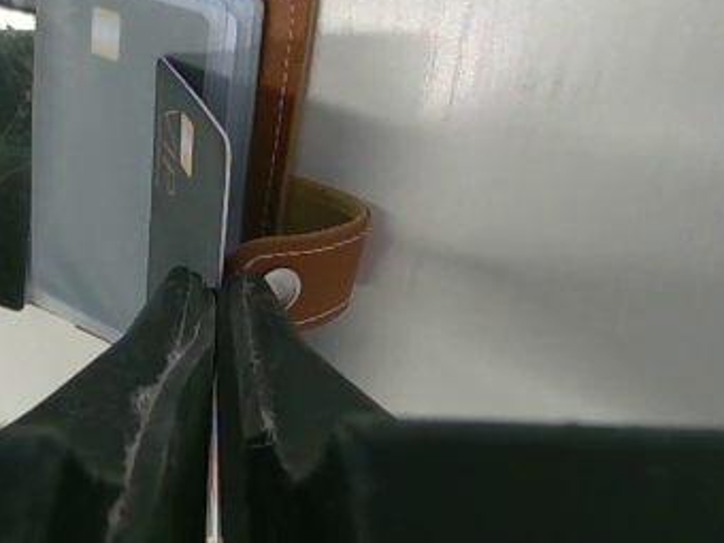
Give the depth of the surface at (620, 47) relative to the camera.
14.5 centimetres.
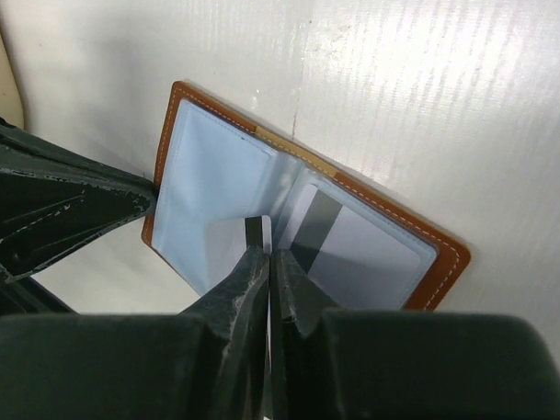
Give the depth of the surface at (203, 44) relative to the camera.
17.6 centimetres.
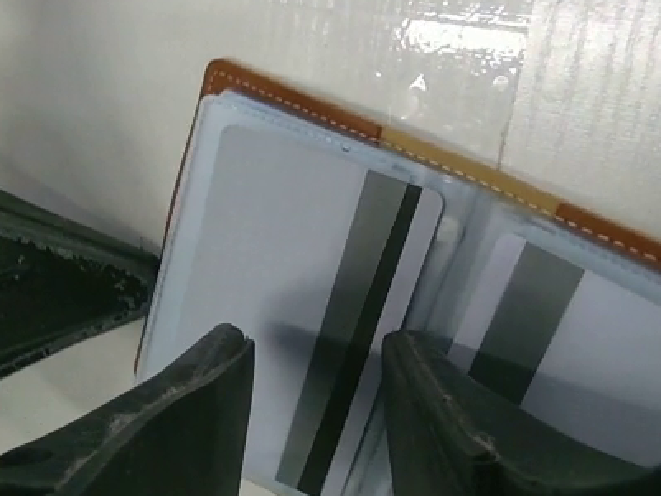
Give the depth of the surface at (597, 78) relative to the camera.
12.7 centimetres.
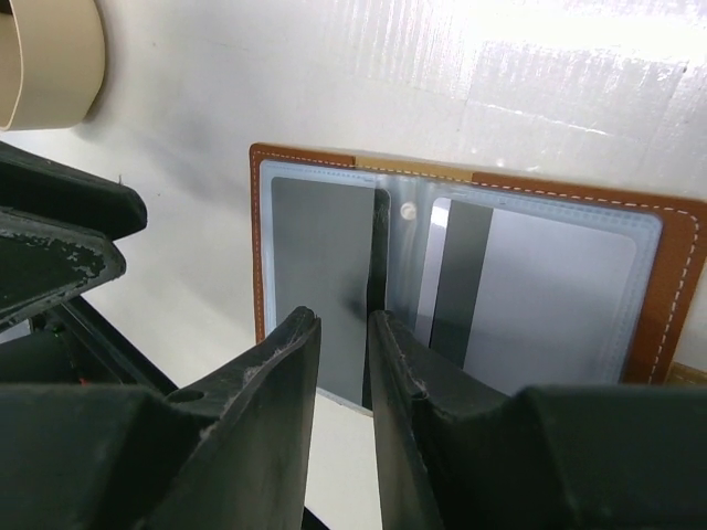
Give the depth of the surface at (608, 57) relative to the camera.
10.3 centimetres.
